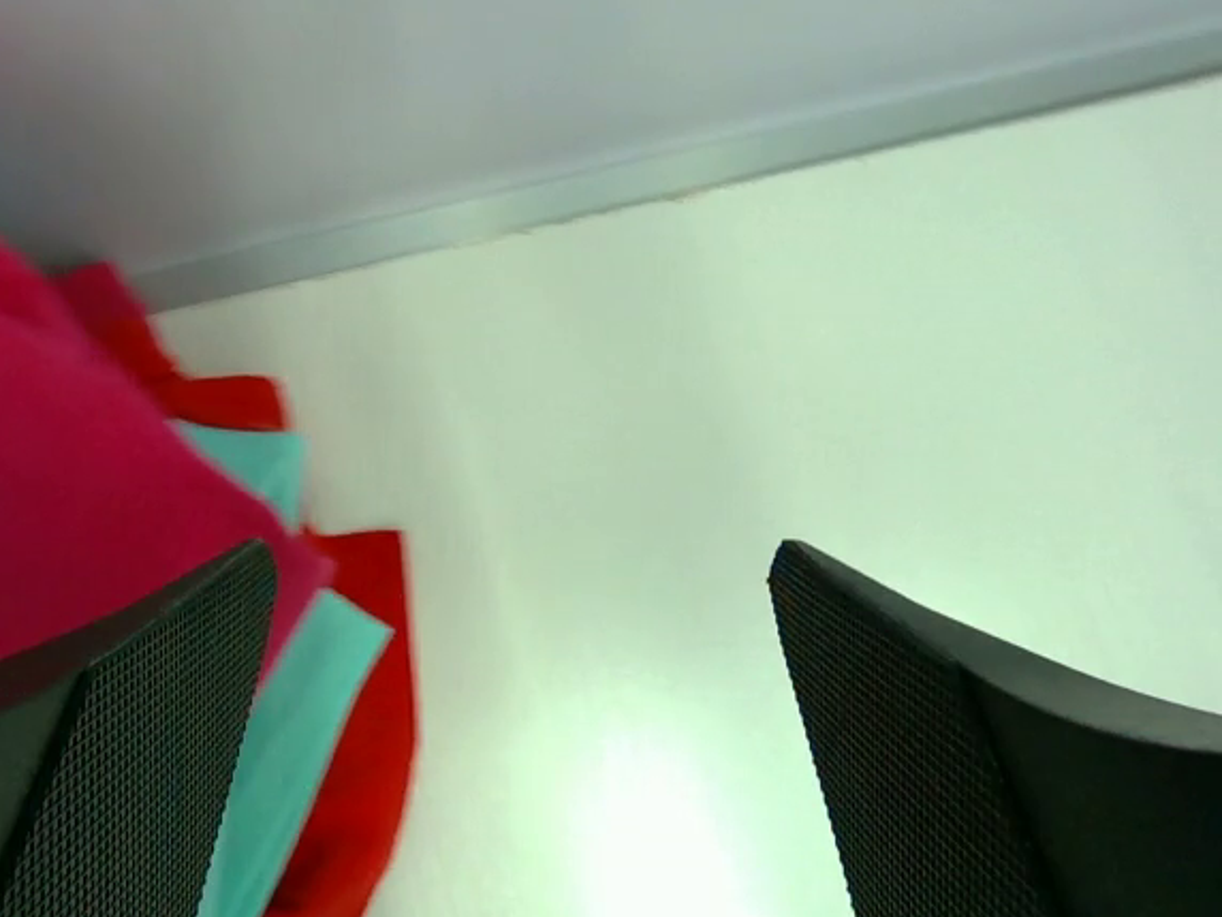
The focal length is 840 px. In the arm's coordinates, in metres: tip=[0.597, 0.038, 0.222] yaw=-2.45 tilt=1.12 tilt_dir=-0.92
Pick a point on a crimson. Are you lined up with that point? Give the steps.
Crimson: at (5, 501)
Spot straight below the gripper: (484, 625)
Offset right in the picture ≈ -0.116 m
Offset up in the picture ≈ 0.020 m
Picture right, in the arm's axes = (cos(yaw), sin(yaw)) = (cos(-2.45), sin(-2.45)) = (-0.770, -0.638)
Picture up, in the arm's axes = (-sin(yaw), cos(yaw)) = (0.638, -0.770)
Move = offset right × picture right + offset up × picture up = -0.116 × (-0.770, -0.638) + 0.020 × (0.638, -0.770) = (0.102, 0.059) m
Target = tip + move = (0.597, 0.038) + (0.102, 0.059) = (0.699, 0.097) m
Length of the move = √(0.102² + 0.059²) = 0.118 m
Lined up (within 0.02 m)? 0.118 ≥ 0.02, so no
